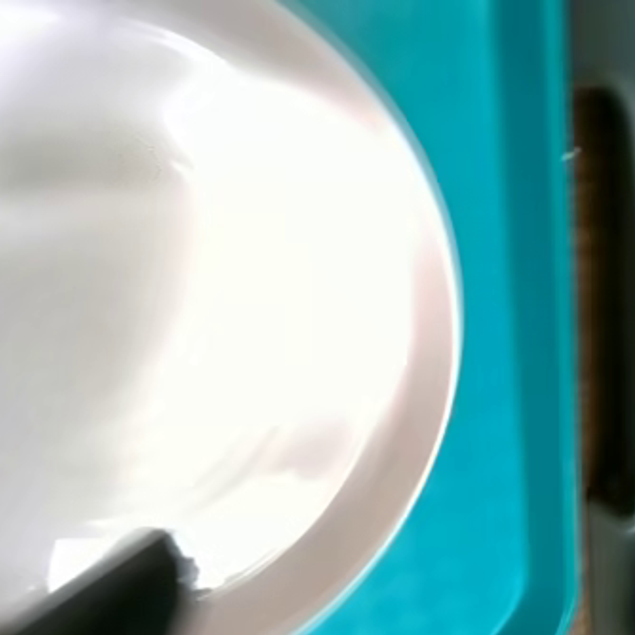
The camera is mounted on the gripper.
how far left right up down to get on the large teal plastic serving tray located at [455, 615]
A rough figure will do. Write numbers in words.
=> Right by two centimetres, then down by twelve centimetres.
how far ahead of the gripper tips is the large teal plastic serving tray along its axis
A rough figure will do. Write numbers in words.
=> Nine centimetres.
